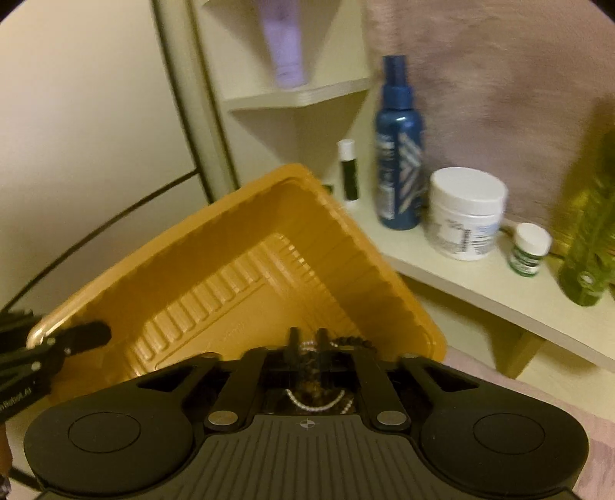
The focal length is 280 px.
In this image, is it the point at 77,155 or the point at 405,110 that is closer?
the point at 405,110

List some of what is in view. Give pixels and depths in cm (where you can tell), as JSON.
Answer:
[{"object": "tray", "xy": [216, 247], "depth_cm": 22.7}, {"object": "jewelry", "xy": [318, 403]}]

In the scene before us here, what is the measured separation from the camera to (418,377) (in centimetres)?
7.2

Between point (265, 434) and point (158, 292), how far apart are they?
187mm

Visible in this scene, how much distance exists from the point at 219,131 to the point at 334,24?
0.284m

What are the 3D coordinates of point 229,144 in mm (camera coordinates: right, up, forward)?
(-87, 136, 295)

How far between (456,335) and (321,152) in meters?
0.266

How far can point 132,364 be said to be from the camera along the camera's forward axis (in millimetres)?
198

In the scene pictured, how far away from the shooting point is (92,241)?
1.255ft

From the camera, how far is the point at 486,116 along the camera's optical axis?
0.174 m

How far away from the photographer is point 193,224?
0.196 m

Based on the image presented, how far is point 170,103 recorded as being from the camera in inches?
15.66

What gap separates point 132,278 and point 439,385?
0.625 ft

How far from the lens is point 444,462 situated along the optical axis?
0.129ft

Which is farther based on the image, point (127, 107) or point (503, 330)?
point (127, 107)

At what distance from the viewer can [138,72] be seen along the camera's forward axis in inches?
13.00

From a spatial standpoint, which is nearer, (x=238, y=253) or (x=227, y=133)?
(x=238, y=253)

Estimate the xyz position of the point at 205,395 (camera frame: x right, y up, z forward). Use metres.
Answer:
(-0.028, -0.036, 0.070)
